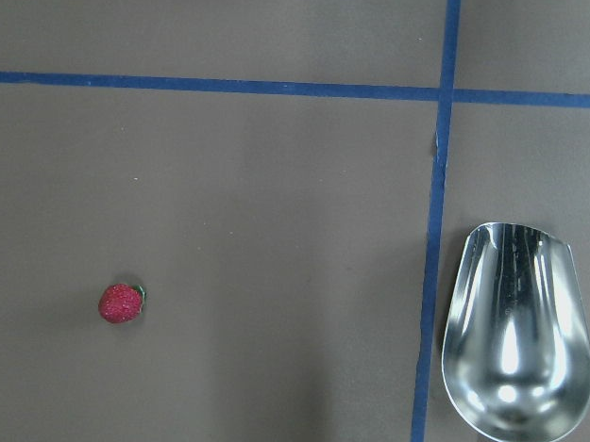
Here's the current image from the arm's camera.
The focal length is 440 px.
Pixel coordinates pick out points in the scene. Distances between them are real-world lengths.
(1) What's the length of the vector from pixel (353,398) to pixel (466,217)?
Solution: 16.6 cm.
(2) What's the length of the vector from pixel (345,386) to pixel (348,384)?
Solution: 0.3 cm.
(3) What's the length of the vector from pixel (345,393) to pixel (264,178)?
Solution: 18.2 cm.
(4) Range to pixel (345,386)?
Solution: 34.4 cm.
